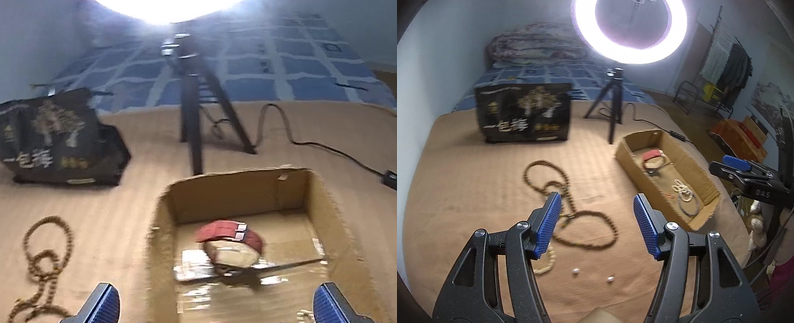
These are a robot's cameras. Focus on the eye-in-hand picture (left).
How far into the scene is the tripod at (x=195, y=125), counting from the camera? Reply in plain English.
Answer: The tripod at (x=195, y=125) has a depth from the camera of 14.7 in.
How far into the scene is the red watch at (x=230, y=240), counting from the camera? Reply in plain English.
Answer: The red watch at (x=230, y=240) has a depth from the camera of 9.9 in.
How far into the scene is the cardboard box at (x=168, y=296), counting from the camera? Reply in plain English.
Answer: The cardboard box at (x=168, y=296) has a depth from the camera of 10.0 in.
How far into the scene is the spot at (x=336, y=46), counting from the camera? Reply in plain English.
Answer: The spot at (x=336, y=46) has a depth from the camera of 34.6 in.
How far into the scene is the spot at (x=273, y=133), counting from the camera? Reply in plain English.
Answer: The spot at (x=273, y=133) has a depth from the camera of 19.1 in.
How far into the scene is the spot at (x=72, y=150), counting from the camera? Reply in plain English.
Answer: The spot at (x=72, y=150) has a depth from the camera of 16.1 in.
